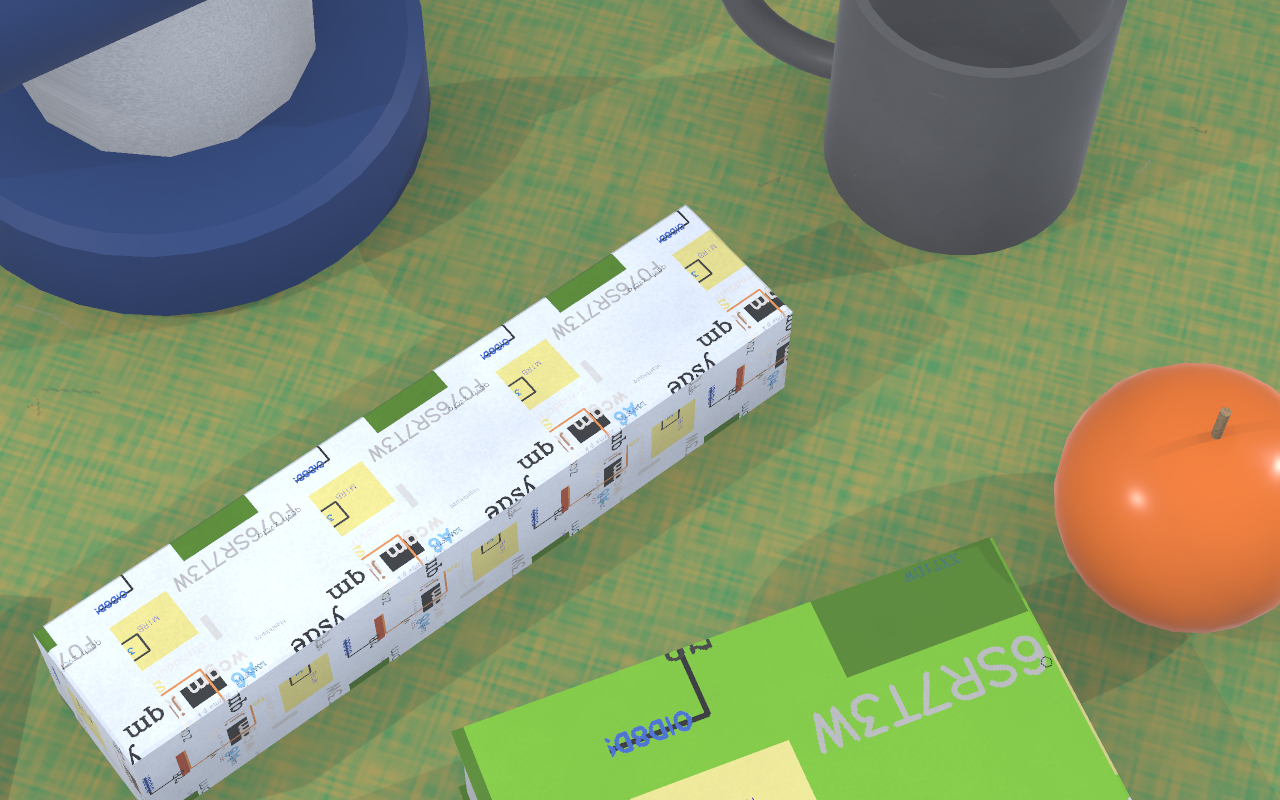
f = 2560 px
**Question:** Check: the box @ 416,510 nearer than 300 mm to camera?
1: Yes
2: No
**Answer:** 2

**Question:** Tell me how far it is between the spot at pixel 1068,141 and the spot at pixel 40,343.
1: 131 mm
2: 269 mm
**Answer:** 2

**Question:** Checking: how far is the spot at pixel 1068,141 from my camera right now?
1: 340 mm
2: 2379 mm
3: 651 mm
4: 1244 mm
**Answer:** 3

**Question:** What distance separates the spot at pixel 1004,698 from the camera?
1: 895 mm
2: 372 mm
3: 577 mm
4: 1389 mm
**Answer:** 3

